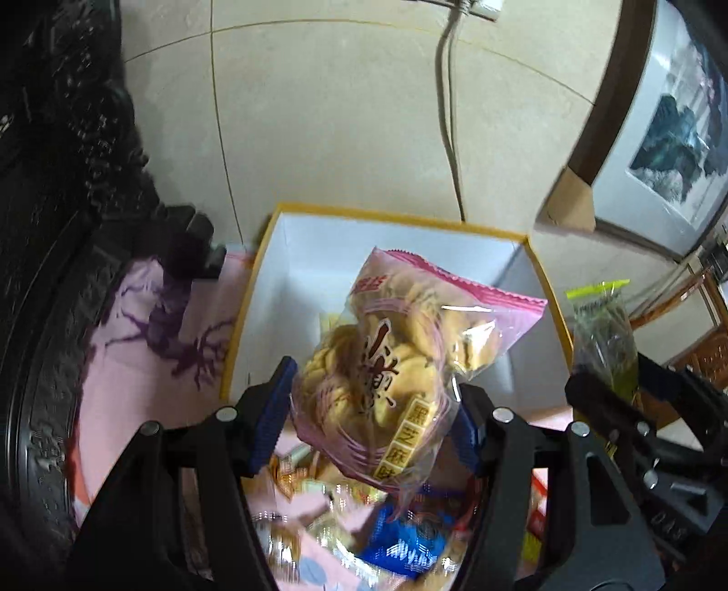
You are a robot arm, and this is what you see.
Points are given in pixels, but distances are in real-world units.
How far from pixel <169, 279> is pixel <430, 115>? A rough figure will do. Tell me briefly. 43 cm
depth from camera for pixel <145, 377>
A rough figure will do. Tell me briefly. 27 cm from the camera.
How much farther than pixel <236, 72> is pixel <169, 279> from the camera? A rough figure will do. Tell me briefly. Roughly 15 cm.
